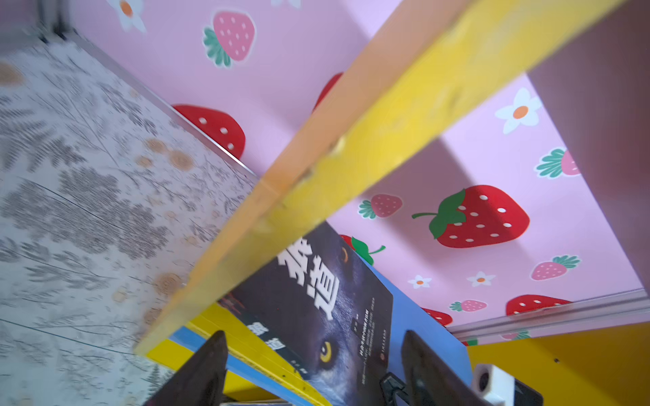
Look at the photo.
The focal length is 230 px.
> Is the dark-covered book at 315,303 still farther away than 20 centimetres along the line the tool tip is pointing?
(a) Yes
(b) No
b
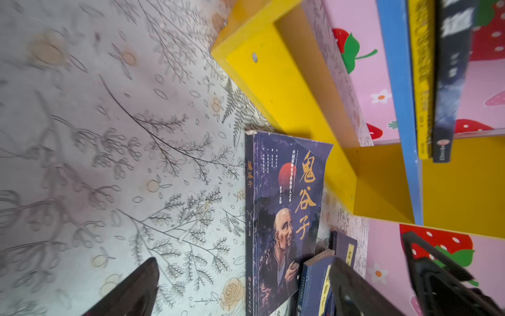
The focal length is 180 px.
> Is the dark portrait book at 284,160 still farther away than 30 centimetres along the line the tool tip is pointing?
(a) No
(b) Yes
a
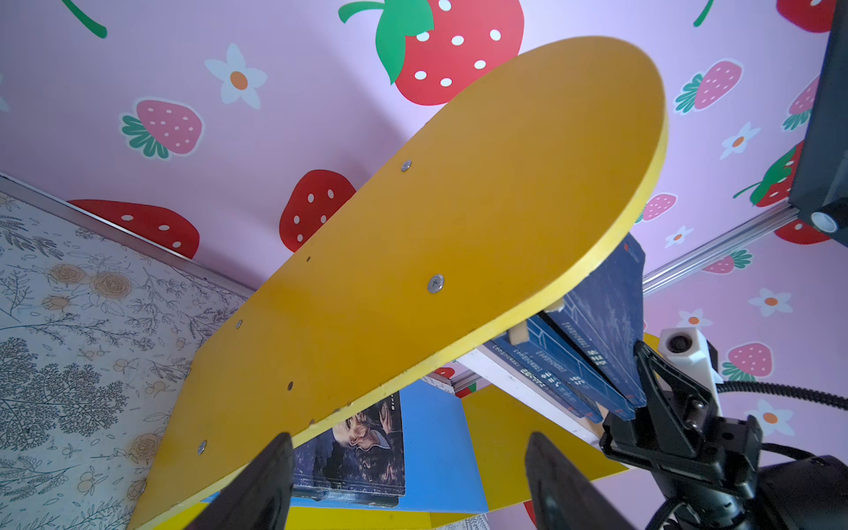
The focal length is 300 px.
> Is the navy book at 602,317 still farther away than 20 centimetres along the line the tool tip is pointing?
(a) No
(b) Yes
a
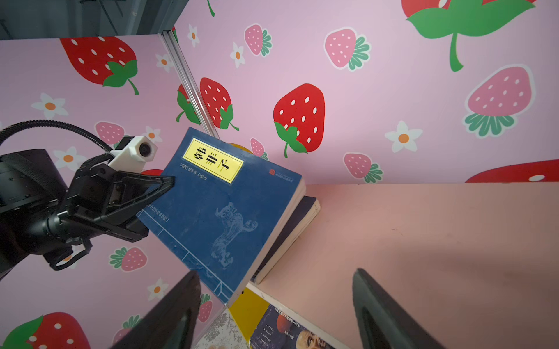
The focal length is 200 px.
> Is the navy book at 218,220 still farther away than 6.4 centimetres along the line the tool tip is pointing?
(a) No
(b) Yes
b
